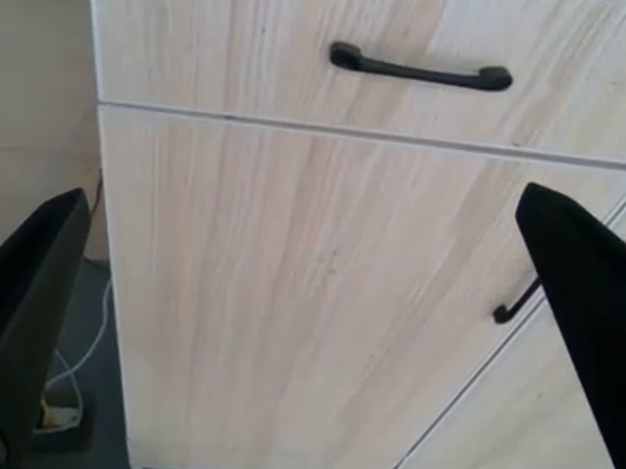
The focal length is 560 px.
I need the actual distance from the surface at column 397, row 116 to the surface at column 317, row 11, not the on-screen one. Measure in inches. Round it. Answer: 4 inches.
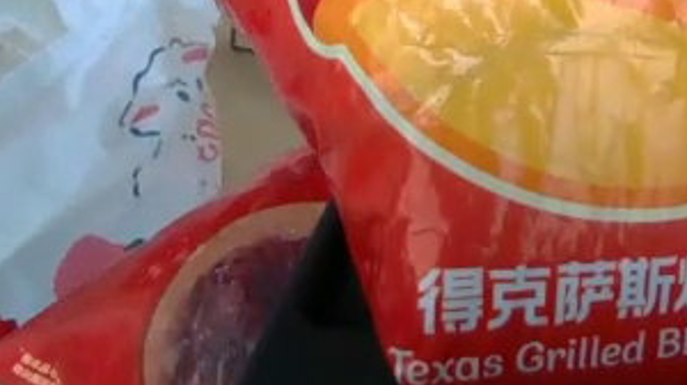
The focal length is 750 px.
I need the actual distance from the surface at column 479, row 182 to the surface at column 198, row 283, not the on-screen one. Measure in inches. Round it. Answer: 2 inches.
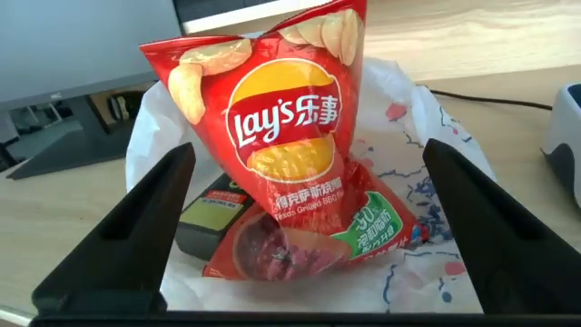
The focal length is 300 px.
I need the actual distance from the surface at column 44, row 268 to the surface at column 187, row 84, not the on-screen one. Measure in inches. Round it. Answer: 13 inches.
